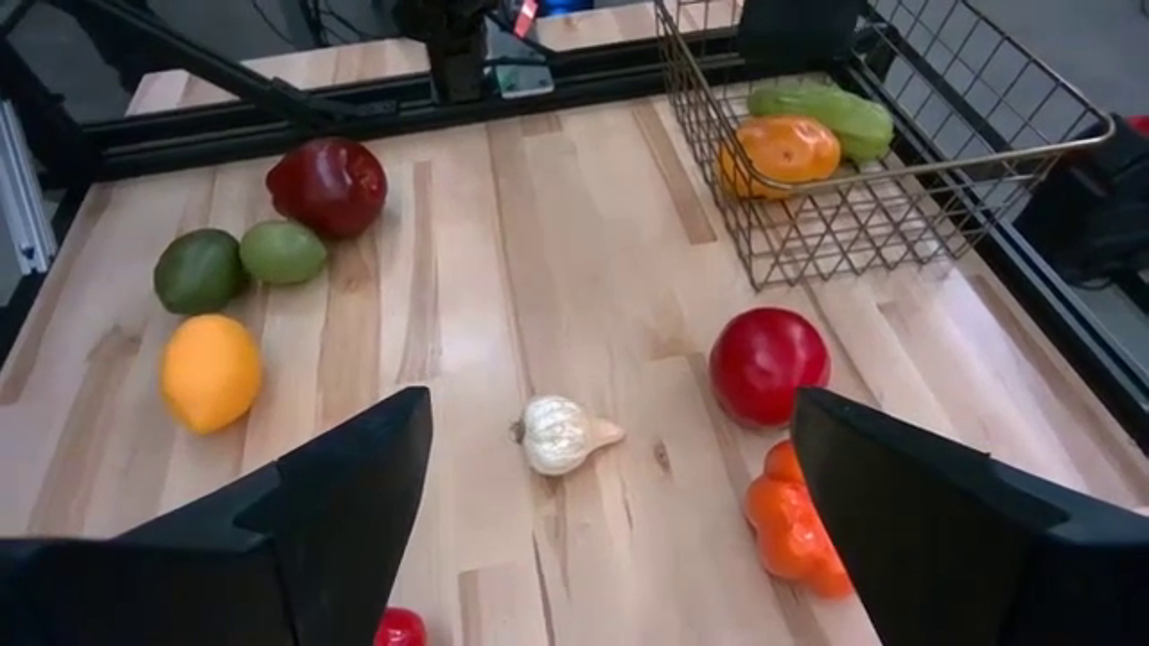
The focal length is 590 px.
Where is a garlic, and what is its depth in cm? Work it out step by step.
Location: (561, 435)
Endpoints: (542, 394), (585, 461)
Apparent size = √((585 − 542)² + (461 − 394)²) = 80 px
Real size ≈ 4.4 cm
Distance = focal length × real size / apparent size = 590 × 4.4 / 80 = 32.5 cm
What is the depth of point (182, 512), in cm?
6.2
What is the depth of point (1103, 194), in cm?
117.6
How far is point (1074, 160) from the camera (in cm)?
121.6
